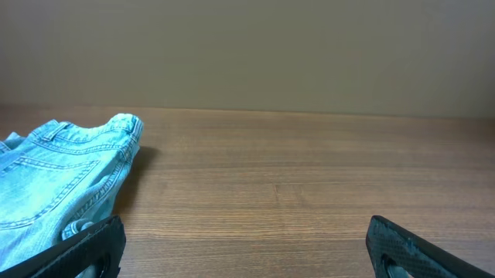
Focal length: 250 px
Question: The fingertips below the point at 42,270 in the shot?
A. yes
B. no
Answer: B.

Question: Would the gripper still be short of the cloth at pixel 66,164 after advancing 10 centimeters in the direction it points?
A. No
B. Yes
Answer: B.

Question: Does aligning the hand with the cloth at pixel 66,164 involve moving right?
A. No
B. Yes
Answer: A.

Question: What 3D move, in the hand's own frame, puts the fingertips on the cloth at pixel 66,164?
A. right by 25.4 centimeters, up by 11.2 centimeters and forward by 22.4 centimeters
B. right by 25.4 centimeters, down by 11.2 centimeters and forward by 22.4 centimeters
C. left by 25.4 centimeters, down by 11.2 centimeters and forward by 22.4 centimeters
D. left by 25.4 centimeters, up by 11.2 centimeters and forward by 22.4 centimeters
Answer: C.

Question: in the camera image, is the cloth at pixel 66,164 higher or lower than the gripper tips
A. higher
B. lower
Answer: A.

